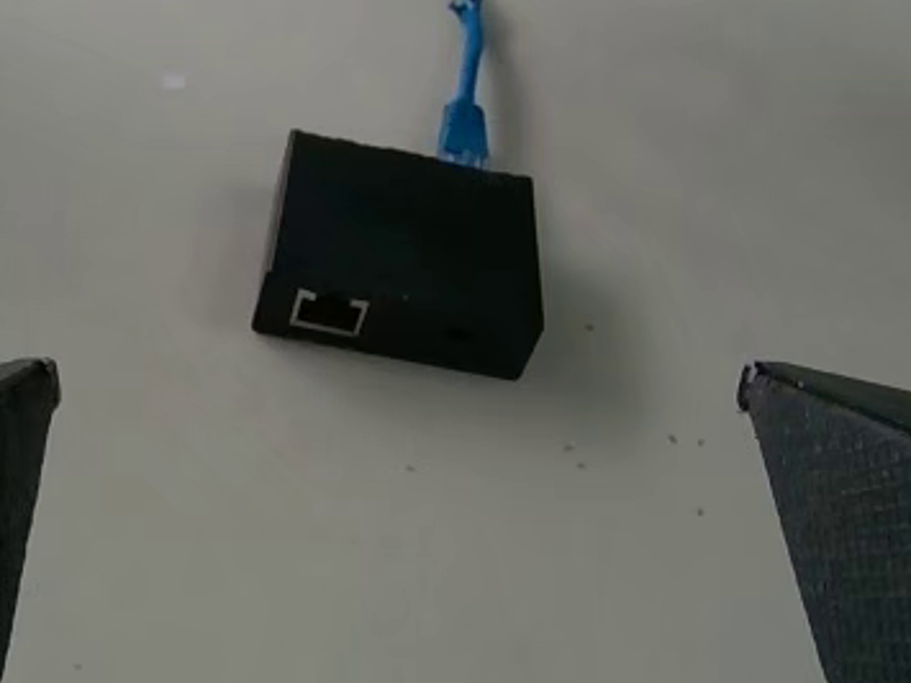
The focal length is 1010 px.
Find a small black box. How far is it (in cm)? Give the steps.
Pixel: (401, 252)
Edges: (272, 230), (540, 281)
Apparent size = sqrt((540 - 272)**2 + (281 - 230)**2) = 273 px
Physical size ~ 5.7 cm
Depth = focal length * physical size / apparent size = 1010 * 5.7 / 273 = 21.1 cm
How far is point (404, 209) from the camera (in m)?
0.217
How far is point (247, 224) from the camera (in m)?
0.232
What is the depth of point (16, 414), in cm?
9.1
